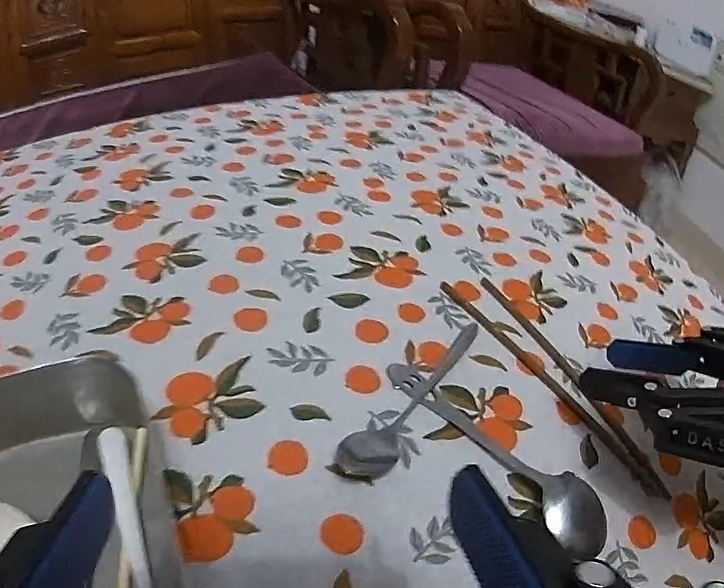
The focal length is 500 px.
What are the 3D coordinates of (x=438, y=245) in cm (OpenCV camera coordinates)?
(6.3, -4.0, 40.0)

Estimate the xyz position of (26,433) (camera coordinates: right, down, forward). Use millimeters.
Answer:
(-174, 71, 208)

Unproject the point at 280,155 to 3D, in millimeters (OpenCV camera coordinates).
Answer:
(-80, -144, 492)

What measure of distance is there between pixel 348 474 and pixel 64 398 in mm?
149

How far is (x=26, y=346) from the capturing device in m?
0.27

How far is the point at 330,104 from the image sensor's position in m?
0.63

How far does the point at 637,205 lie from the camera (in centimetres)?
125.8

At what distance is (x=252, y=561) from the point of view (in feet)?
0.64

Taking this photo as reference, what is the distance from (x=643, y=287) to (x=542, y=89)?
1.04m

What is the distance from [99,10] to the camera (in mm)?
922

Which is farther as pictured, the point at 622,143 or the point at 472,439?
the point at 622,143

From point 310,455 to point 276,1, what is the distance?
1220 mm

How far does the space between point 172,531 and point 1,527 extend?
3.19 inches

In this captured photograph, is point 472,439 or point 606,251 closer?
point 472,439

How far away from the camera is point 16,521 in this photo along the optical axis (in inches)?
6.31

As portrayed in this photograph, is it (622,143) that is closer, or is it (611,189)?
(622,143)

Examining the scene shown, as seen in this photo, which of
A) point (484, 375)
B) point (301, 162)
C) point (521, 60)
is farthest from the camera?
point (521, 60)

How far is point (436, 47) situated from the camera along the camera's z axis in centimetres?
95.9

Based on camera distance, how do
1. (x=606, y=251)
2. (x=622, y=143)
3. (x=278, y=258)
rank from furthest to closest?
(x=622, y=143) > (x=606, y=251) > (x=278, y=258)

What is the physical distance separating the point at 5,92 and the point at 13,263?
913 mm

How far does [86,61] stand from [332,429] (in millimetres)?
1134

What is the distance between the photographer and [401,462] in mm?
247

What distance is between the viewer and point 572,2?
56.85 inches
